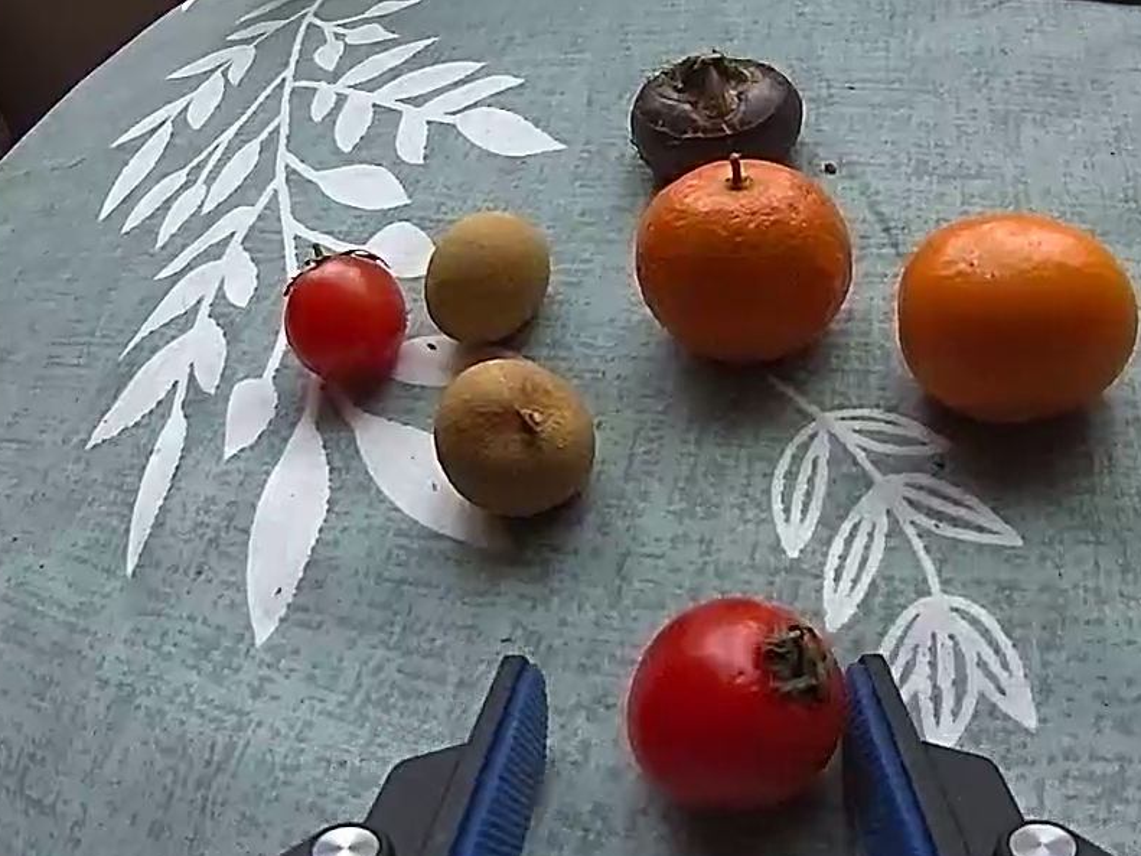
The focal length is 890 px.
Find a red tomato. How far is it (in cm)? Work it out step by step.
Location: (739, 702)
Endpoints: (628, 703), (844, 703)
Span in pixels = 844 - 628 = 216 px
Physical span: about 2.8 cm
Depth = focal length * physical span / span in pixels = 890 * 2.8 / 216 = 11.5 cm
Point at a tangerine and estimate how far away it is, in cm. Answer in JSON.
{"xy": [1011, 311], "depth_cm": 13.1}
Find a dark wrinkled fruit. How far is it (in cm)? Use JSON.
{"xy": [698, 110], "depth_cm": 19.3}
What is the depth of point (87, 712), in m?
0.140
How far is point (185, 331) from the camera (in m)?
0.208
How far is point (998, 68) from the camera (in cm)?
21.8
